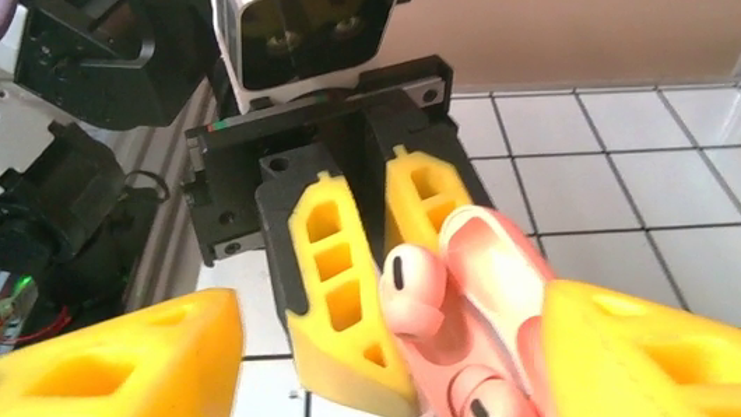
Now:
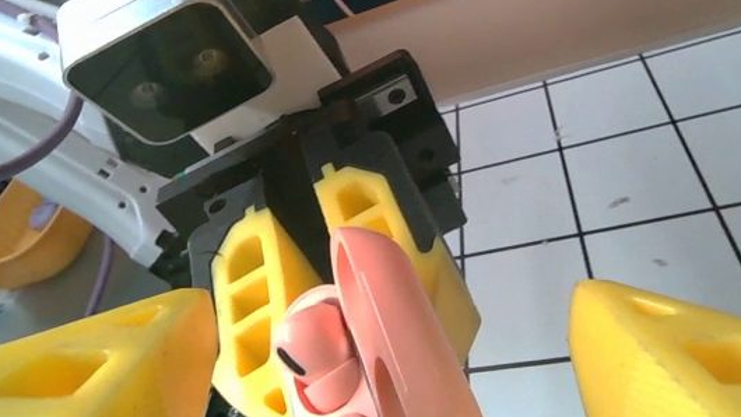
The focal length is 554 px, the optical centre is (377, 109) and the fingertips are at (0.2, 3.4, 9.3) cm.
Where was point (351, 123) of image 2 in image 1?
[411, 112]
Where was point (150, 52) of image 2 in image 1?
[310, 5]
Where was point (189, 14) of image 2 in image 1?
out of view
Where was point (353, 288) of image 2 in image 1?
[477, 259]
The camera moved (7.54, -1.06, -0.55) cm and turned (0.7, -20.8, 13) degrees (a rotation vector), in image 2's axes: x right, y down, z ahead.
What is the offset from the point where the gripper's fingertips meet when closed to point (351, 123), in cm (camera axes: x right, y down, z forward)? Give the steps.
Same point in image 1: (411, 112)
Lens distortion: small
Without the rotation = (411, 112) rotated by (-0.7, 20.8, -13) degrees = (626, 87)
Disparity in x = 626 - 351 = 275 px
Pixels from centre = 626 - 377 = 249 px
Depth = (focal length * move right - pixels from centre * move ahead) / disparity = (554 * 7.54 - 249 * (-0.55)) / 275 = (4177.16 - (-136.95)) / 275 = 4314.11 / 275 = 15.7 cm
Right of the camera = (x - centre x) * depth / focal length = (351 - 377) * 15.7 / 554 = -0.7 cm
Down from the camera = (y - centre y) * depth / focal length = (123 - 109) * 15.7 / 554 = 0.4 cm
From the fingertips = (right, down, depth) - fingertips = (-0.7, 0.4, 15.7) - (0.2, 3.4, 9.3) = (-0.9, -3.0, 6.4) cm
If I closed now, would that point be between the fingertips? no
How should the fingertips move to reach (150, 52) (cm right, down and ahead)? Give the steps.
Same point in image 1: (310, 5)
Lens distortion: small
Without the rotation = (310, 5) rotated by (-0.7, 20.8, -13) degrees = (491, 5)
Disparity in x = 491 - 150 = 341 px
Pixels from centre = 491 - 377 = 114 px
Depth = (focal length * move right - pixels from centre * move ahead) / disparity = (554 * 7.54 - 114 * (-0.55)) / 341 = (4177.16 - (-62.7)) / 341 = 4239.86 / 341 = 12.4 cm
Right of the camera = (x - centre x) * depth / focal length = (150 - 377) * 12.4 / 554 = -5.1 cm
Down from the camera = (y - centre y) * depth / focal length = (52 - 109) * 12.4 / 554 = -1.3 cm
From the fingertips = (right, down, depth) - fingertips = (-5.1, -1.3, 12.4) - (0.2, 3.4, 9.3) = (-5.3, -4.7, 3.1) cm
If I closed now, would that point be between the fingertips? no
